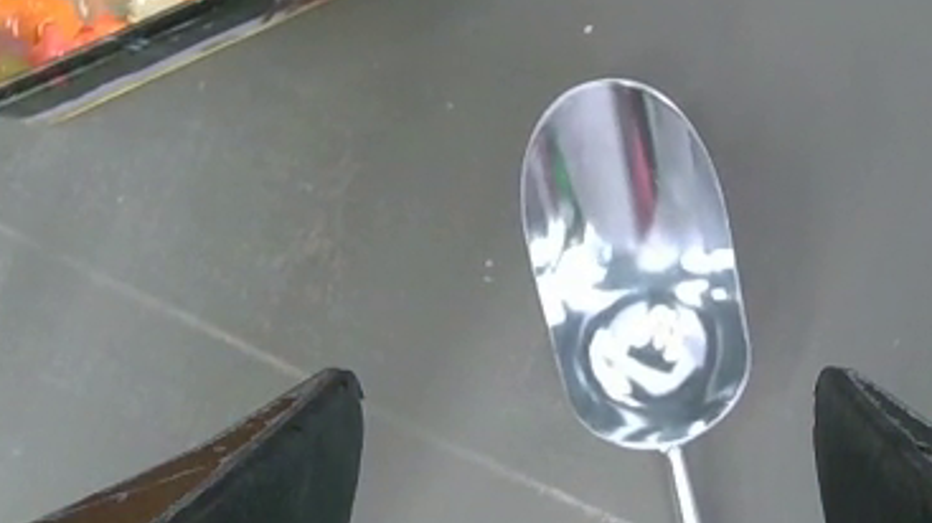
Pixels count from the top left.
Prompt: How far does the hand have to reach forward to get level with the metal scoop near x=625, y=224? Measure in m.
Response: 0.109

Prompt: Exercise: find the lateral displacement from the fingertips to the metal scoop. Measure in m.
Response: 0.008 right

